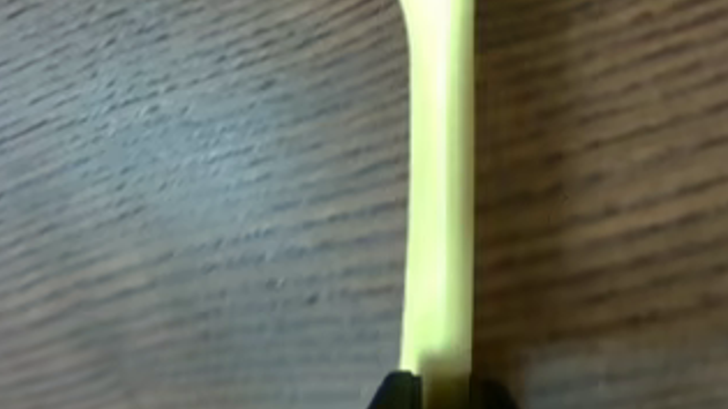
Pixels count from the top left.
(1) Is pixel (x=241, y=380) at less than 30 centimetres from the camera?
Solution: Yep
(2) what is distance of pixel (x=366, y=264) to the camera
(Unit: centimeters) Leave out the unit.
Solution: 11.3
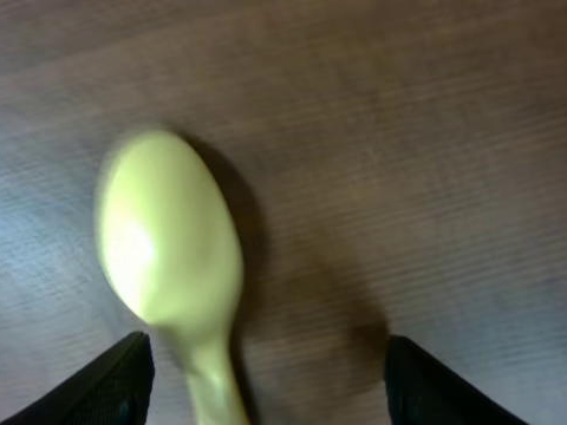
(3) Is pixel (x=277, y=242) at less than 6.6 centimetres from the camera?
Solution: Nope
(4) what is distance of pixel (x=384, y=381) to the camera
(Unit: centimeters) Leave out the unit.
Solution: 10.1
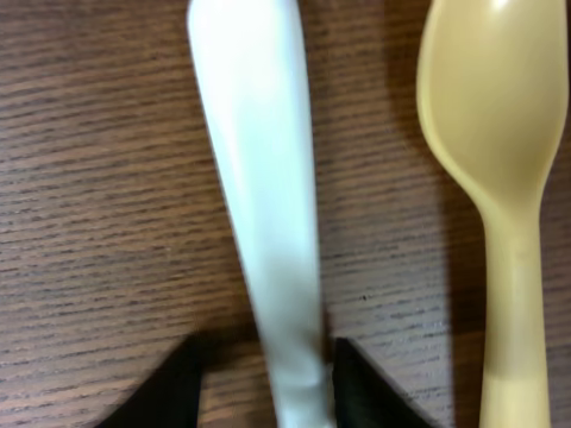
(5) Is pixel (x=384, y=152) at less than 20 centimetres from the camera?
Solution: Yep
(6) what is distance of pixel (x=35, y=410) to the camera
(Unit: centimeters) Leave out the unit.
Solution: 9.4
